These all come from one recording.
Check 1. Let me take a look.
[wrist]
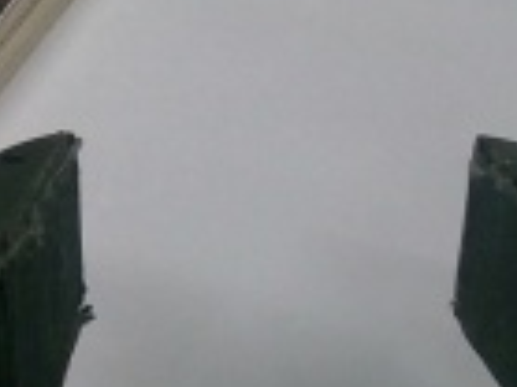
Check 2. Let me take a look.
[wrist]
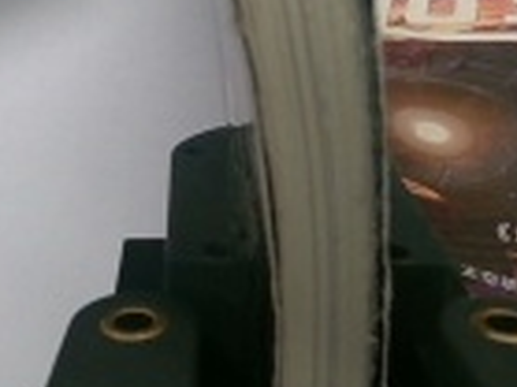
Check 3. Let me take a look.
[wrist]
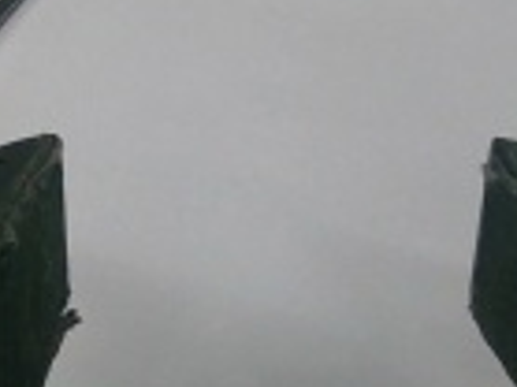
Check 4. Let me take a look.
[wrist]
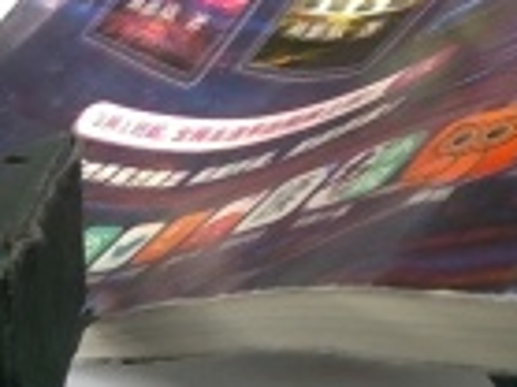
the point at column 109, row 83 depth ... 189 millimeters
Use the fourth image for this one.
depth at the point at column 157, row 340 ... 116 millimeters
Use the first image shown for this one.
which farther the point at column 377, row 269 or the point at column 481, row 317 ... The point at column 377, row 269
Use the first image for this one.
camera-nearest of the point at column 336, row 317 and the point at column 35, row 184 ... The point at column 35, row 184
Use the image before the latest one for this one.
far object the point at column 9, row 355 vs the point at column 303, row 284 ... The point at column 303, row 284
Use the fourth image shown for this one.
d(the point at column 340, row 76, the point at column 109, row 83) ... 55 millimeters
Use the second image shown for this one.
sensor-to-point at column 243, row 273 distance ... 82 millimeters
